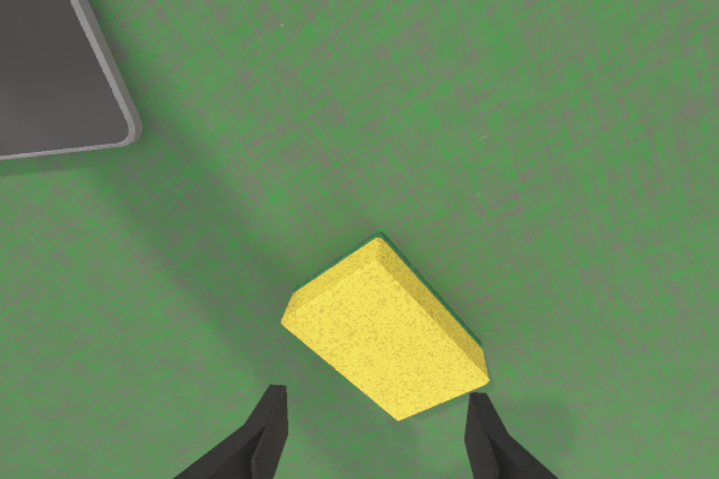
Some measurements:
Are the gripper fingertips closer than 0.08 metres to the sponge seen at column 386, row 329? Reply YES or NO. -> YES.
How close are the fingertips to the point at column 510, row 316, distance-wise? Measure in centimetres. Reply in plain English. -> The point at column 510, row 316 is located 11.1 centimetres from the end effector's fingertips.
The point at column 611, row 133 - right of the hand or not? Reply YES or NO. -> YES.
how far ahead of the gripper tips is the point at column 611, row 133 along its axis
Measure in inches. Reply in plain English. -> The approach depth from the fingertips to the point at column 611, row 133 is about 2.0 inches.
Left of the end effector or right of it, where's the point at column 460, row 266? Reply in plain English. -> To grasp the point at column 460, row 266, the jaws have to slide right.
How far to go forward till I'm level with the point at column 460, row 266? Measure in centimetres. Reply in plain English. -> Along the tool axis, the point at column 460, row 266 sits beyond the tool tip by 7.4 centimetres.
